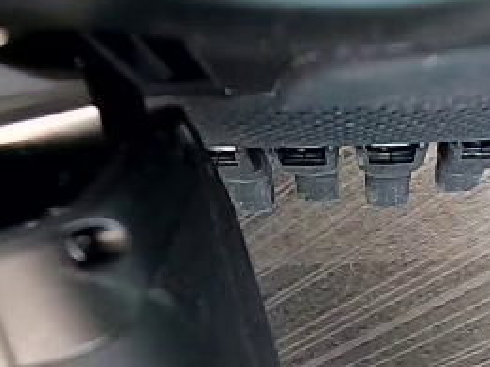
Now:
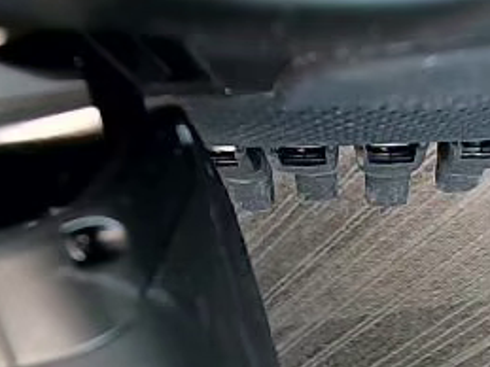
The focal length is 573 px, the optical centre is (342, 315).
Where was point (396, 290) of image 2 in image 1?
[352, 241]
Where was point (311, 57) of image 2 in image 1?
on the gripper
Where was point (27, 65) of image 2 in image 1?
on the gripper
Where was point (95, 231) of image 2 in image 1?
on the gripper
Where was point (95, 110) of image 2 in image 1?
on the gripper
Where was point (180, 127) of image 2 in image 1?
on the gripper
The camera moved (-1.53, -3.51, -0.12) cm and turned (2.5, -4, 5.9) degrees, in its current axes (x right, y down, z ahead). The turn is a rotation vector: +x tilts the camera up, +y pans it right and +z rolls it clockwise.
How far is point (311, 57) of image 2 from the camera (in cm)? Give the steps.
Match in image 1: it moves with the camera, so can't triangulate
Depth: about 5.9 cm
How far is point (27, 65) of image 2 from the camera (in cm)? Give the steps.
Match in image 1: it moves with the camera, so can't triangulate
Depth: about 5.3 cm
